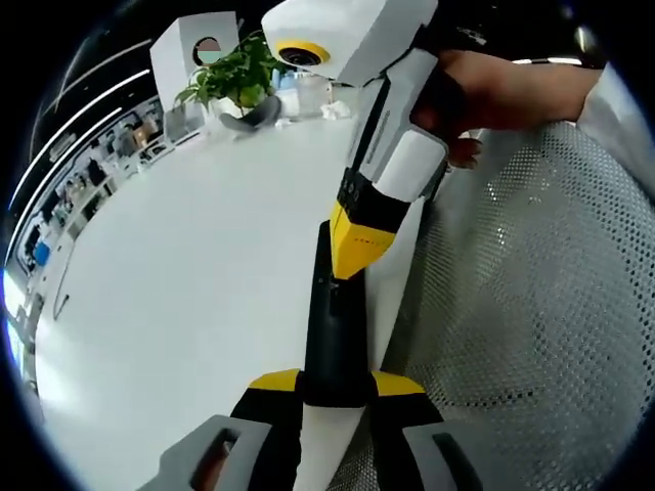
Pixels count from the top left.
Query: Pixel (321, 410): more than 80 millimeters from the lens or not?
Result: Yes.
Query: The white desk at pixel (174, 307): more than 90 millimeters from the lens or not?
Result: Yes.
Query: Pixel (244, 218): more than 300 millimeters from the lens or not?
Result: No.
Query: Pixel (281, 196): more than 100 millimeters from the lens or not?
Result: Yes.
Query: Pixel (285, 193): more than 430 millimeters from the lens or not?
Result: No.
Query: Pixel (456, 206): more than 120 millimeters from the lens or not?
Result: Yes.
